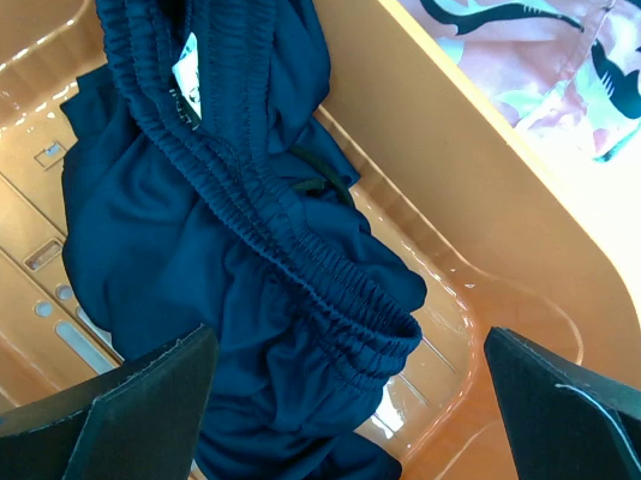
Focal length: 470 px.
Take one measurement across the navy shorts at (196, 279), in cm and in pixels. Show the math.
Physical size ≈ 17.2 cm
Edge pixels: (93, 321), (363, 214)
Apparent size = √((363 − 93)² + (321 − 214)²) = 290 px
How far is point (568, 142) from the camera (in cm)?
30.5
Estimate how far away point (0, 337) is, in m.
0.290
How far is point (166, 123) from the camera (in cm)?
21.8
